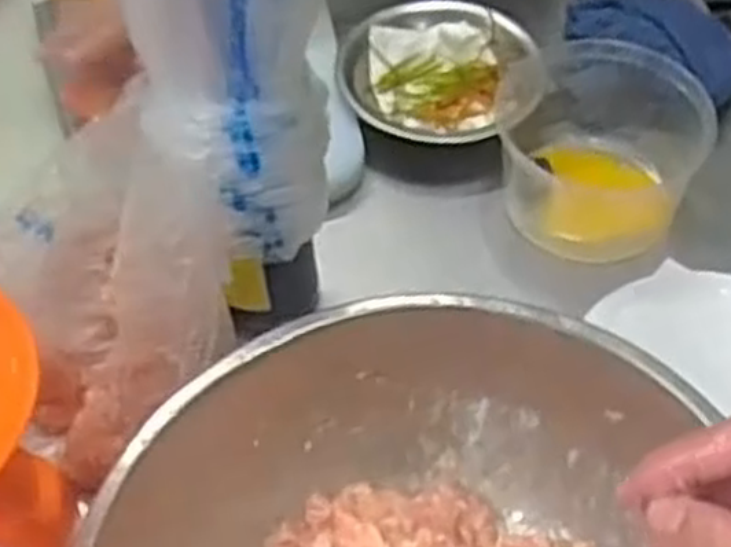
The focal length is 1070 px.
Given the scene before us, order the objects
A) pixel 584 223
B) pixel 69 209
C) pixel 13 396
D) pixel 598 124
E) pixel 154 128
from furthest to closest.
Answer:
1. pixel 598 124
2. pixel 584 223
3. pixel 69 209
4. pixel 154 128
5. pixel 13 396

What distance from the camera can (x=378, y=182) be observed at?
79.2 cm

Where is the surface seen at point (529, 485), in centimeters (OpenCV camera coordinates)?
(9.6, 12.4, 61.1)

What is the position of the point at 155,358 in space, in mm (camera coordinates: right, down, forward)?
(-116, 47, 597)

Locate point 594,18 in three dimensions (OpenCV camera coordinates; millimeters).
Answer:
(176, -195, 822)

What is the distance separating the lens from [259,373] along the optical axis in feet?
1.887

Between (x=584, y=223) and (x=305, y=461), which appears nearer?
(x=305, y=461)

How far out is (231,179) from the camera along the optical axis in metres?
0.581

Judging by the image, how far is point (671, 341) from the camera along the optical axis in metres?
0.683

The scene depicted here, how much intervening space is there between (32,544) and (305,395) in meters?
0.160

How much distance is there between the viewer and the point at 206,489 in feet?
1.844

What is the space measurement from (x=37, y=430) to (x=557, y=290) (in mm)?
360

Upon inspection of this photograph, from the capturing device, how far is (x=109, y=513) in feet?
1.673

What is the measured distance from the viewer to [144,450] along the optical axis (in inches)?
20.85

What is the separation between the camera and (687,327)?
685 mm

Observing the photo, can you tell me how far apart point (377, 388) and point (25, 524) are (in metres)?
0.197

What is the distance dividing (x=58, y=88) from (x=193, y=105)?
0.977ft

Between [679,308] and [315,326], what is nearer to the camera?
[315,326]

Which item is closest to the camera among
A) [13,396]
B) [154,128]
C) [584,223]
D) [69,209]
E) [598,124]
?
[13,396]

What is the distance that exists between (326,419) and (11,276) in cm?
20.4

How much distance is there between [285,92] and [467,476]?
0.793 feet

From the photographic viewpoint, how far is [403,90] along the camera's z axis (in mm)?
837

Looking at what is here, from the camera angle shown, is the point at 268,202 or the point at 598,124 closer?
the point at 268,202
